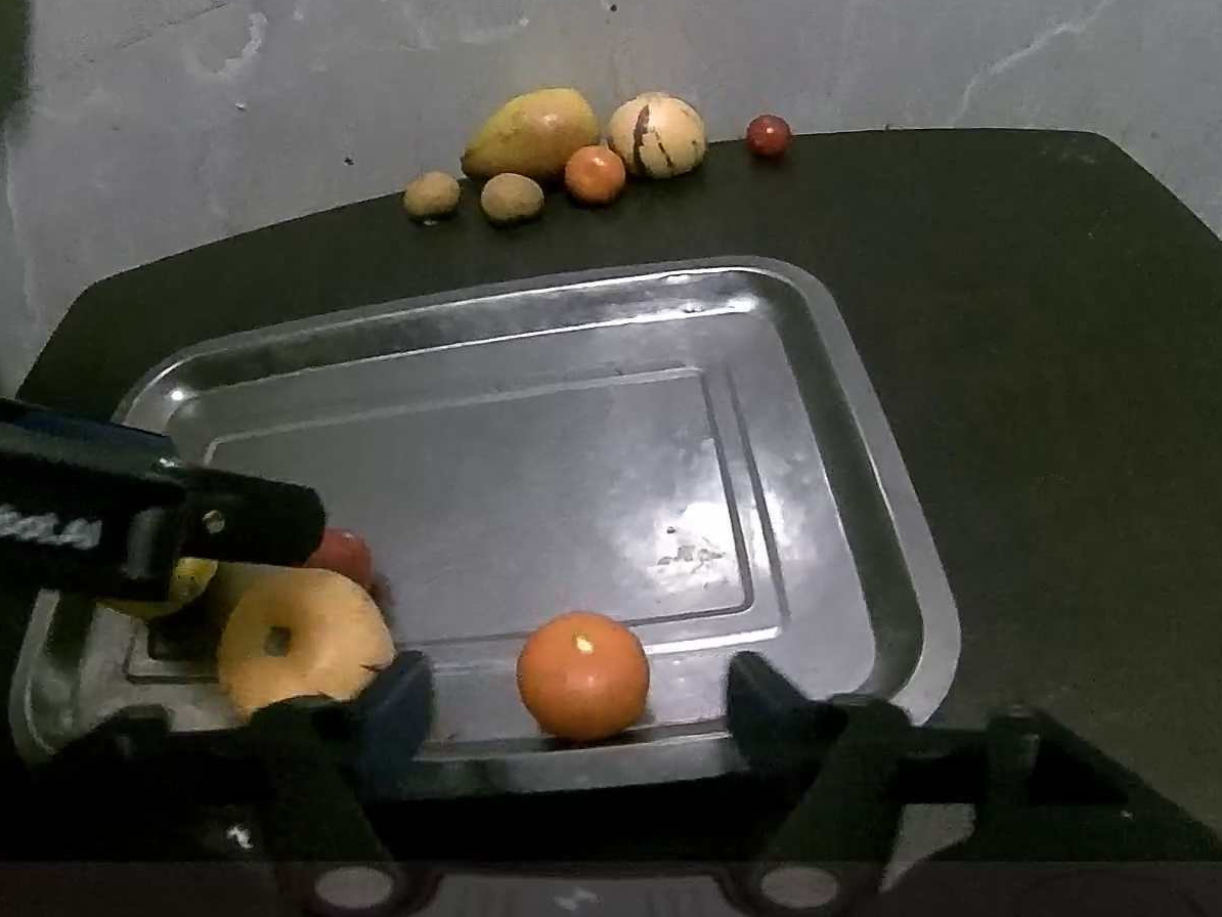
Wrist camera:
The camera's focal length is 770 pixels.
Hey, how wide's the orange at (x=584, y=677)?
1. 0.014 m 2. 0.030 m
2. 0.030 m
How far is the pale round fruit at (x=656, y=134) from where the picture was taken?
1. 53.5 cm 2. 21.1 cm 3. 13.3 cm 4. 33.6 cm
4. 33.6 cm
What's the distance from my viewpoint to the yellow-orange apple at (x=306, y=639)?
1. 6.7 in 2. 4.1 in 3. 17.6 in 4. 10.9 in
1. 6.7 in
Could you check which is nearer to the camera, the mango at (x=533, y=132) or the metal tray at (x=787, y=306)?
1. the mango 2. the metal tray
2. the metal tray
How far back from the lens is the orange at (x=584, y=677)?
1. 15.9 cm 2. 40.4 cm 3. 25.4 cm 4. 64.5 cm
1. 15.9 cm
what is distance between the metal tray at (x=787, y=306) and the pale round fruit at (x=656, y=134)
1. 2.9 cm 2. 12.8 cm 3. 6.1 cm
2. 12.8 cm
